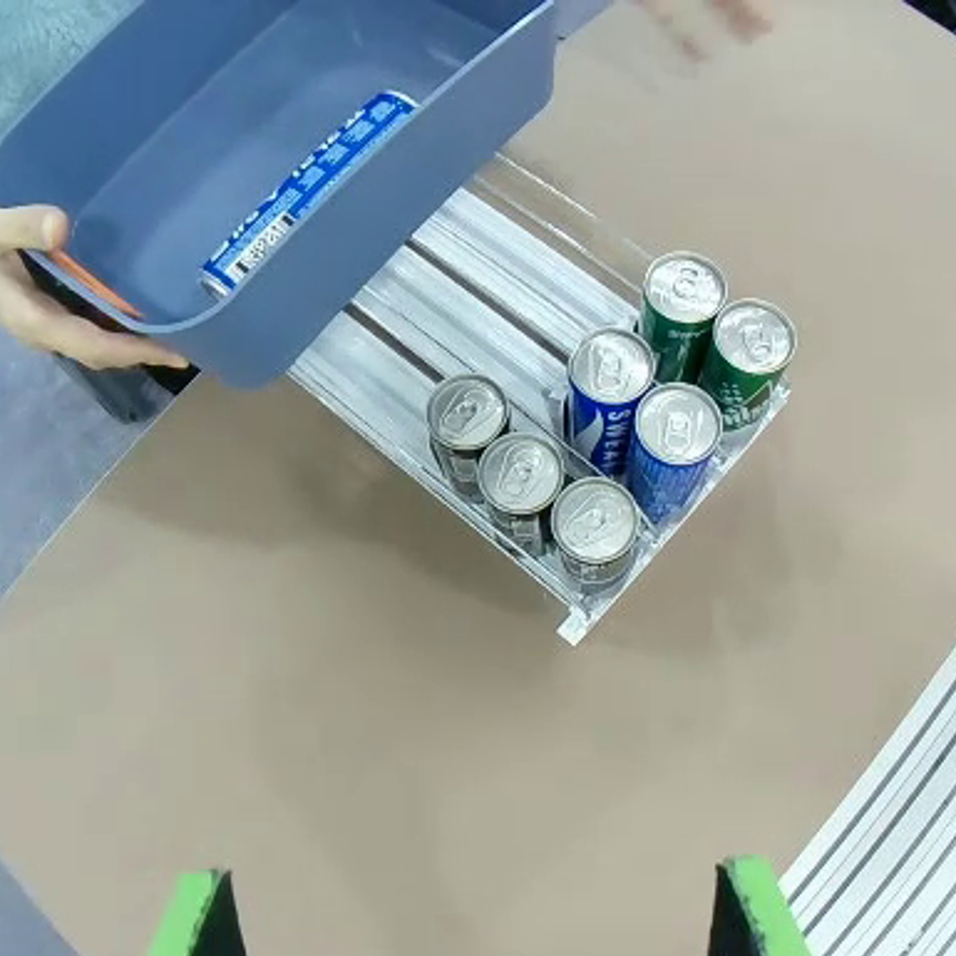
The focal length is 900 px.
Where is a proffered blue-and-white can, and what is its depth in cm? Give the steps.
Location: (614, 361)
Edge pixels: (569, 388), (633, 408)
Size in pixels = √((633 − 569)² + (408 − 388)²) = 67 px
Actual size ≈ 4.0 cm
Distance = focal length × actual size ÷ size in pixels = 900 × 4.0 ÷ 67 = 53.7 cm
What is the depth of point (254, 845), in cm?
62.2
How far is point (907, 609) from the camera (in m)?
0.61
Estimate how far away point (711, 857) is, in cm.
59.3
